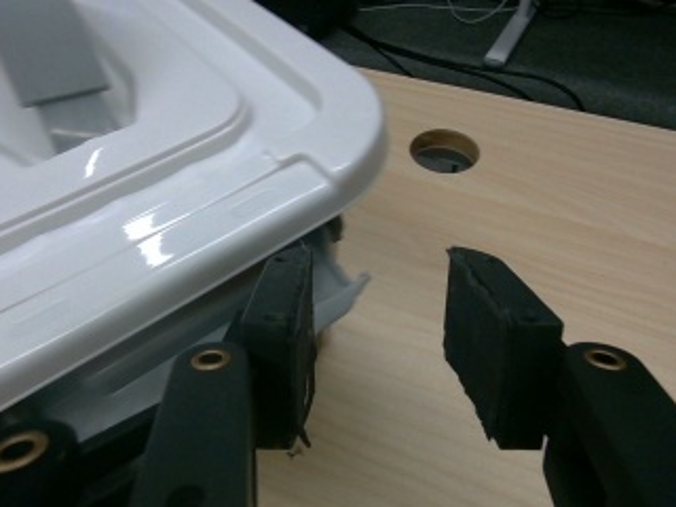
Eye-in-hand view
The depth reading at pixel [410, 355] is 9 inches.
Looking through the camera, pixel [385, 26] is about 70 inches away.
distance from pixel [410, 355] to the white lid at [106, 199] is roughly 6 inches
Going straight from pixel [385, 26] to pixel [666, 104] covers 39 inches.
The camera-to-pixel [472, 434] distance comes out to 8 inches.
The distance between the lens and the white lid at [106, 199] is 5 inches.
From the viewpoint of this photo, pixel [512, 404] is 3 inches away.
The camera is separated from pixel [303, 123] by 5 inches.
